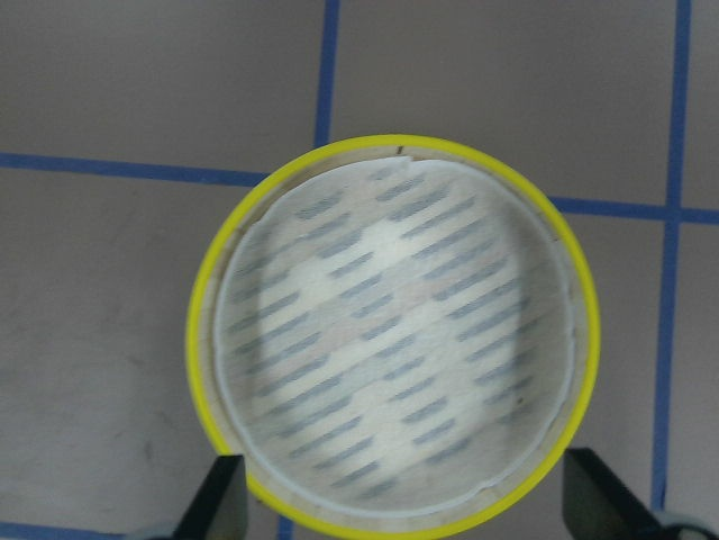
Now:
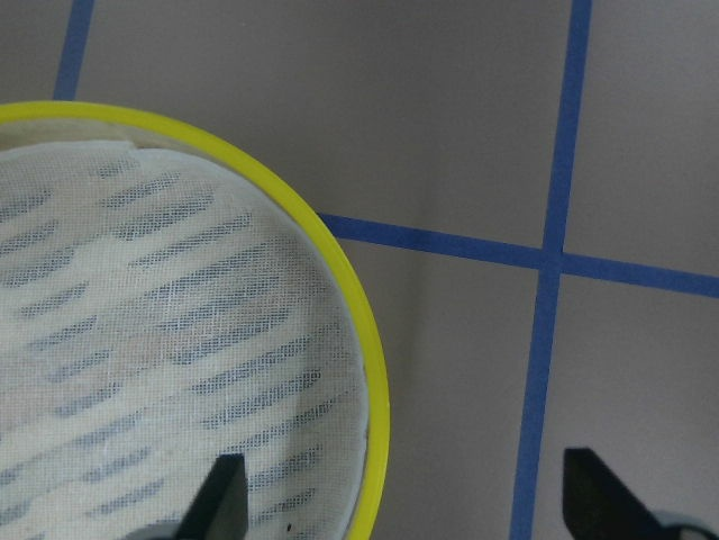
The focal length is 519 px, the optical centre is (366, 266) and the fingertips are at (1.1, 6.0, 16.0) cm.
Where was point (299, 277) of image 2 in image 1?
[514, 236]
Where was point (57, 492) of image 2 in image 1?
[369, 388]
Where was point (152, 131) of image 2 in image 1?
[429, 148]
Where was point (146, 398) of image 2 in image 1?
[421, 323]
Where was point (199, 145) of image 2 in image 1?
[457, 154]
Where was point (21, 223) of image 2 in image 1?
[328, 215]
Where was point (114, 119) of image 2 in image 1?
[404, 144]
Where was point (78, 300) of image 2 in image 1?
[369, 263]
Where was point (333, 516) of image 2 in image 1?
[550, 391]
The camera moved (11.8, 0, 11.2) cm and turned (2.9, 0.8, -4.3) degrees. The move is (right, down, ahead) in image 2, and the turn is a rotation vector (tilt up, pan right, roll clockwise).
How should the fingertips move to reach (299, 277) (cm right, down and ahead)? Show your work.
Match in image 1: (514, 236)
Lens distortion: small
Without the rotation = (514, 236) rotated by (-2.9, -0.8, 4.3) degrees = (507, 273)
Disparity in x = 507 − 299 = 208 px
Pixels from centre = 507 − 366 = 141 px
Depth = (focal length × move right − pixels from centre × move ahead) ÷ disparity = (519 × 11.8 − 141 × 11.2) ÷ 208 = (6124.2 − 1579.2) ÷ 208 = 4545 ÷ 208 = 21.9 cm
Right of the camera = (x − centre x) × depth ÷ focal length = (299 − 366) × 21.9 ÷ 519 = -2.8 cm
Down from the camera = (y − centre y) × depth ÷ focal length = (277 − 266) × 21.9 ÷ 519 = 0.5 cm
Offset = (right, down, depth) − fingertips = (-2.8, 0.5, 21.9) − (1.1, 6.0, 16.0) = (-3.9, -5.5, 5.9) cm
Between the fingers? no
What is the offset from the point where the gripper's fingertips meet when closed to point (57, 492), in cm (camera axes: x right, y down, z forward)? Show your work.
Match in image 1: (369, 388)
Lens distortion: small
Without the rotation = (369, 388) rotated by (-2.9, -0.8, 4.3) degrees = (351, 416)
Disparity in x = 351 − 57 = 294 px
Pixels from centre = 351 − 366 = -15 px
Depth = (focal length × move right − pixels from centre × move ahead) ÷ disparity = (519 × 11.8 − (-15) × 11.2) ÷ 294 = (6124.2 − (-168)) ÷ 294 = 6292.2 ÷ 294 = 21.4 cm
Right of the camera = (x − centre x) × depth ÷ focal length = (57 − 366) × 21.4 ÷ 519 = -12.7 cm
Down from the camera = (y − centre y) × depth ÷ focal length = (492 − 266) × 21.4 ÷ 519 = 9.3 cm
Offset = (right, down, depth) − fingertips = (-12.7, 9.3, 21.4) − (1.1, 6.0, 16.0) = (-13.8, 3.3, 5.4) cm
Between the fingers? no
